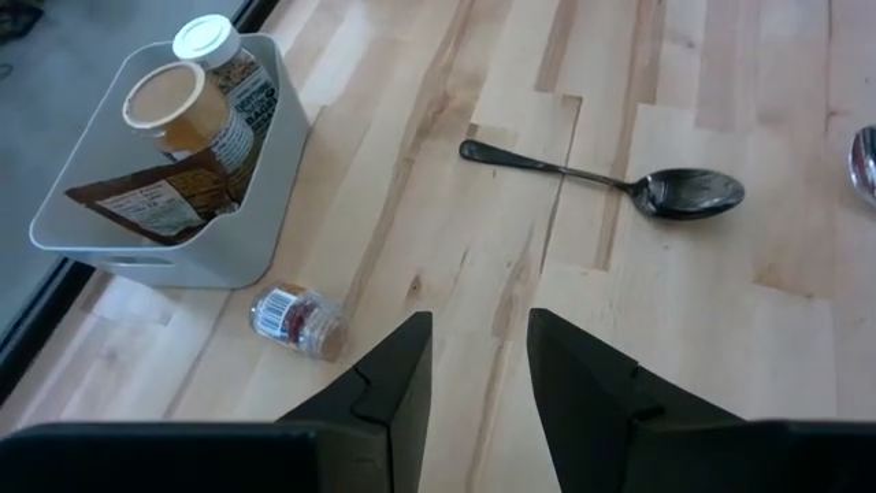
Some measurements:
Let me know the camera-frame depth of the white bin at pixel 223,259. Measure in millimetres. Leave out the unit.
303
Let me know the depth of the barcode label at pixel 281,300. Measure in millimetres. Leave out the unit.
287
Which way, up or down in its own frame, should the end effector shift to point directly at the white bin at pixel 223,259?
down
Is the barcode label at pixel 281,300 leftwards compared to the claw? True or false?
true
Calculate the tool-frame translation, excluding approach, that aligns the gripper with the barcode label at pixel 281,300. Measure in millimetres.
left by 115, then down by 73
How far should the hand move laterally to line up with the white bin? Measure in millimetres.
left by 161
